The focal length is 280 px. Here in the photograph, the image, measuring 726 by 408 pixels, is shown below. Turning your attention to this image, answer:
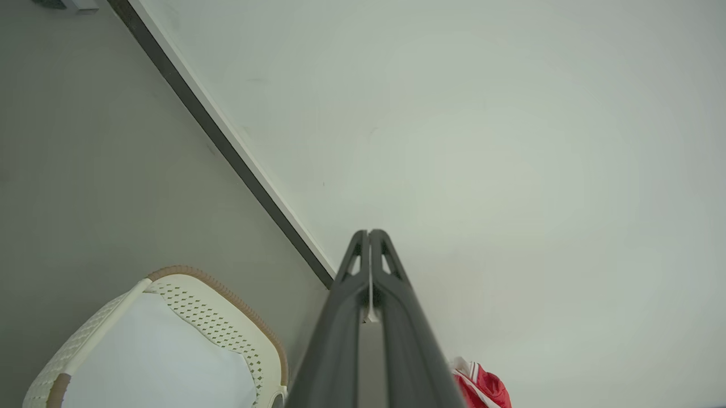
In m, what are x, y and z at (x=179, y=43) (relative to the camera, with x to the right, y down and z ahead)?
(-0.395, -0.370, 0.571)

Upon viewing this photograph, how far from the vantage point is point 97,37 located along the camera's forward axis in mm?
497

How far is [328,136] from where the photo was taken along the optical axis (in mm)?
654

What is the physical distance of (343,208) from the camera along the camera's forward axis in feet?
2.500

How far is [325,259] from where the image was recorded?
868mm

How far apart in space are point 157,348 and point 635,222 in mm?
1060

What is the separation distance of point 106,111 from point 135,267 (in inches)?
11.48

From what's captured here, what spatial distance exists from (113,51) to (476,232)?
92.1cm

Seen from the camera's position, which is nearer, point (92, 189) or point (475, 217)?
point (92, 189)

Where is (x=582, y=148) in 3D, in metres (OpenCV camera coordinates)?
(0.489, -0.152, 0.604)

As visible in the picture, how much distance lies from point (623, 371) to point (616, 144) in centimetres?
101.9

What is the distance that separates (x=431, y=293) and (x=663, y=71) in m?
0.768

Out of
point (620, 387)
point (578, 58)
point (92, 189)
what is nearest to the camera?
point (92, 189)

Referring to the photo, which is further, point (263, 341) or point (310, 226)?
point (310, 226)

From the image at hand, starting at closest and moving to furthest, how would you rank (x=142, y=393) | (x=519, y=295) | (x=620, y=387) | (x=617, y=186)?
(x=142, y=393) → (x=617, y=186) → (x=519, y=295) → (x=620, y=387)

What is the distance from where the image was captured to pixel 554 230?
72.8 centimetres

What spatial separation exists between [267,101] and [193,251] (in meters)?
0.363

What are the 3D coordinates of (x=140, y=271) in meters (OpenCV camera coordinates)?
(-0.377, 0.095, 0.453)

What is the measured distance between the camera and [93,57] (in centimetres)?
48.2

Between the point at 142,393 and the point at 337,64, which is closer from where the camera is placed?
the point at 142,393

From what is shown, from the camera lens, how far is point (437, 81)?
1.854ft

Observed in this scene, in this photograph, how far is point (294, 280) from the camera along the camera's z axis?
0.811 metres

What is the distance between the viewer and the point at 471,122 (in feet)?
1.980
